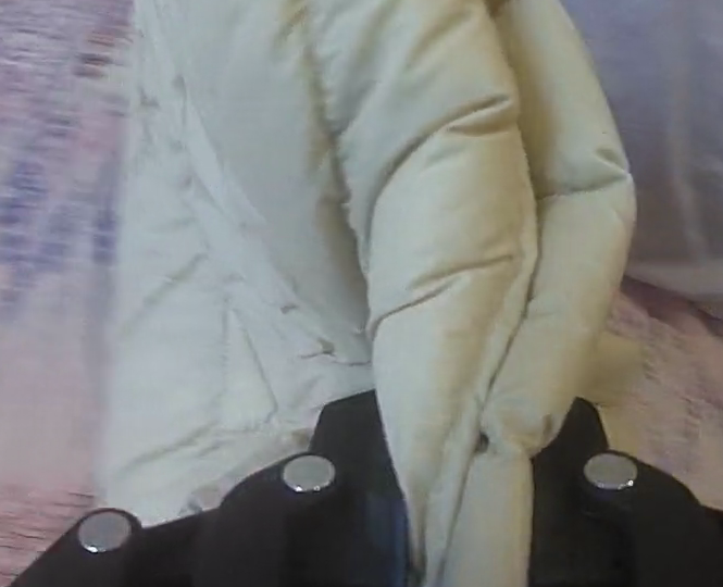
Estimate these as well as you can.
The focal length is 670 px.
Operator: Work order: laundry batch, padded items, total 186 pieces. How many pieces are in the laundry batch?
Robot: The laundry batch has 186 pieces.
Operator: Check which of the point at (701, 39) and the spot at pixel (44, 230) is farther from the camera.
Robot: point at (701, 39)
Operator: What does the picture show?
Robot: A black gripper holds a bunched, cream-coloured padded fabric item above a blurry pink and purple patterned surface.
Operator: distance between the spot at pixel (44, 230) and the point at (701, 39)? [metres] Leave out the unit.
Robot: 0.45
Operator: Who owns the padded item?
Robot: The photo can't tell me who owns it.
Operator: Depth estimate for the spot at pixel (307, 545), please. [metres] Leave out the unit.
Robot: 0.07
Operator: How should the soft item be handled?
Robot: Grip a thick fold and lift slowly.
